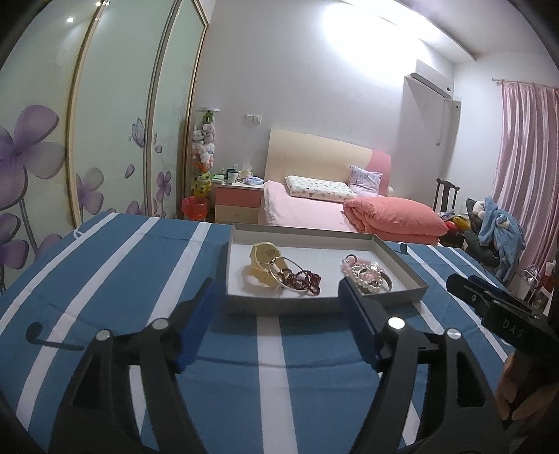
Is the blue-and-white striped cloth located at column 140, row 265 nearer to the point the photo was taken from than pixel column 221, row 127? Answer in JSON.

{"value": true}

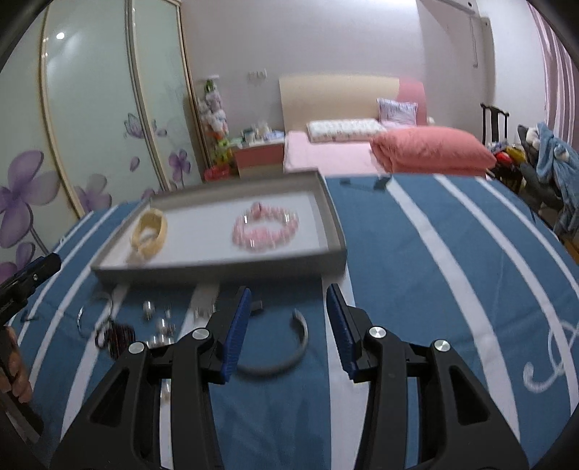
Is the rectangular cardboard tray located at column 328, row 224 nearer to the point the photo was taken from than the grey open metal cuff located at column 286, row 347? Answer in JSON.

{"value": false}

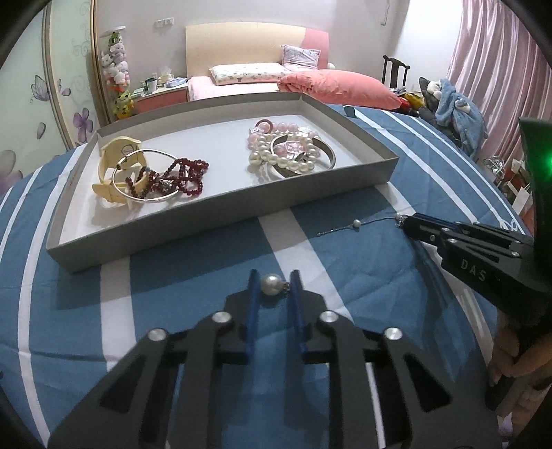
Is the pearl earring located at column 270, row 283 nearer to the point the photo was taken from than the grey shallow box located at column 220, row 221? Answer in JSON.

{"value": true}

